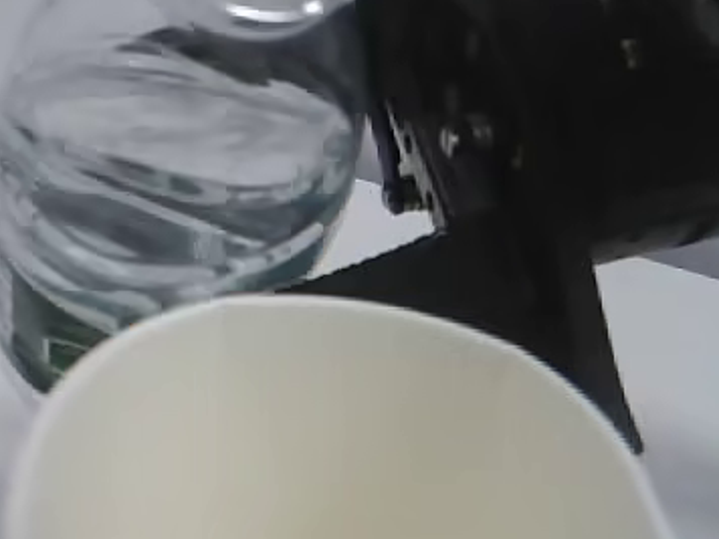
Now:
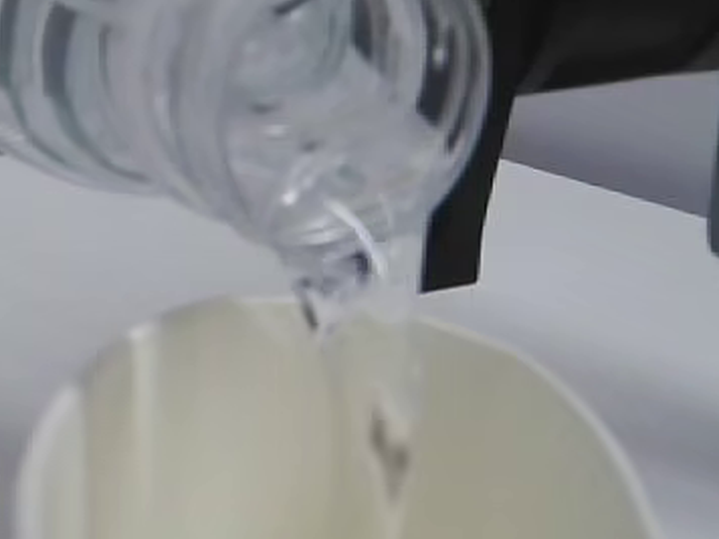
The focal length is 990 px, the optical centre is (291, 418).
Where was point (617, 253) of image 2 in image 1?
[661, 323]
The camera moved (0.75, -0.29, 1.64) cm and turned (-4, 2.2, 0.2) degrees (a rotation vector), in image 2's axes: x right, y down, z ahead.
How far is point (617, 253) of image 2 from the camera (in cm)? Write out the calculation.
Match in image 1: (661, 323)
Lens distortion: small
With the camera's turn undone = (661, 323) rotated by (4, -2.2, -0.2) degrees = (621, 253)
Disparity in x = 621 - 617 = 4 px, too small to triangulate
Depth by eye: about 52.6 cm
